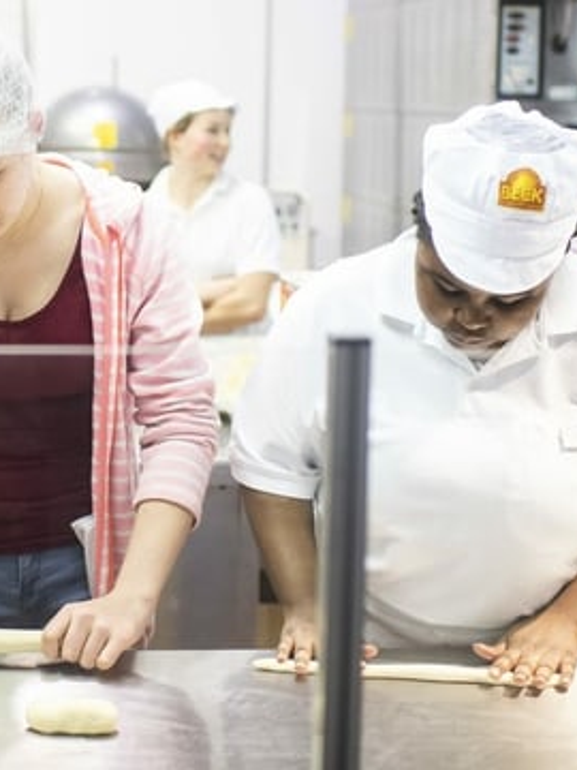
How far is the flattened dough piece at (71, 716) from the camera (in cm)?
120.4
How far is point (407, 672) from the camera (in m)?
1.260
